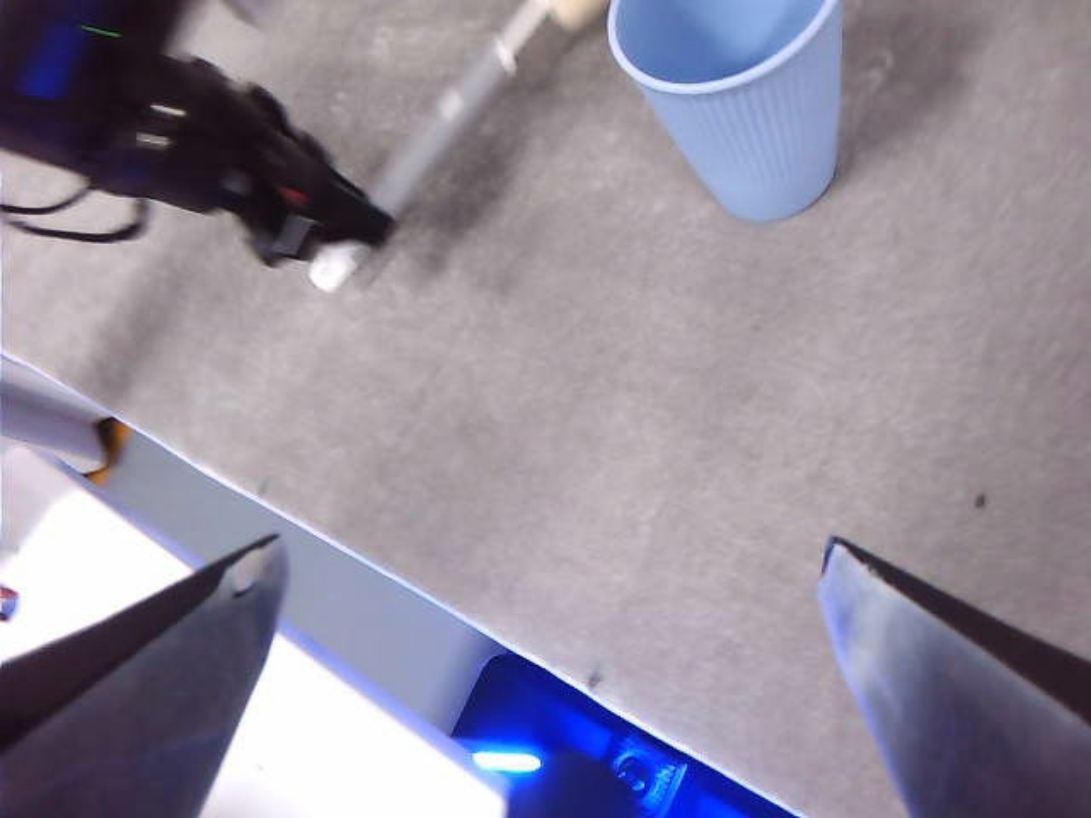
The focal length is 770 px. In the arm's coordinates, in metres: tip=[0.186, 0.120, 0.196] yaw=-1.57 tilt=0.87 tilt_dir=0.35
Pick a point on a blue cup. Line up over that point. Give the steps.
Blue cup: at (740, 126)
Going straight down, the gripper lands at: (740, 667)
Offset right in the image ≈ 0.031 m
Offset up in the image ≈ 0.176 m
Image right, in the arm's axes = (cos(yaw), sin(yaw)) = (cos(-1.57), sin(-1.57)) = (0.001, -1.000)
Image up, in the arm's axes = (-sin(yaw), cos(yaw)) = (1.000, 0.001)
Move = offset right × image right + offset up × image up = 0.031 × (0.001, -1.000) + 0.176 × (1.000, 0.001) = (0.176, -0.031) m
Target = tip + move = (0.186, 0.120) + (0.176, -0.031) = (0.362, 0.089) m
Length of the move = √(0.176² + (-0.031)²) = 0.179 m
Already lined up (within 0.02 m)? 0.179 ≥ 0.02, so no
